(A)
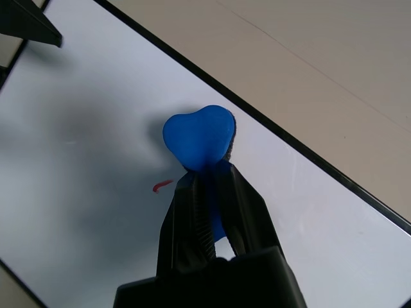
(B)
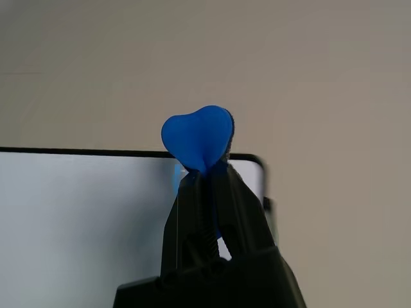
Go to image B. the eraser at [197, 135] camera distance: 13.0 cm
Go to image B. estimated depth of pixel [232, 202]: 9.1 cm
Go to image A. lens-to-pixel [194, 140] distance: 13.4 cm
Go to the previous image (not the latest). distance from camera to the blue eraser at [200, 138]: 13.3 cm
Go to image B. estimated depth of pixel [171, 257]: 8.4 cm
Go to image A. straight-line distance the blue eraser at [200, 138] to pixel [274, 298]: 8.9 cm
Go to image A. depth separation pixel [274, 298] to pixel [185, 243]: 3.0 cm
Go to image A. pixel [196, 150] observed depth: 13.3 cm
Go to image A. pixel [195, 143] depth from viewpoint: 13.3 cm
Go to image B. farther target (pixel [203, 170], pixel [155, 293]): pixel [203, 170]
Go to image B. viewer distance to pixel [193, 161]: 12.6 cm
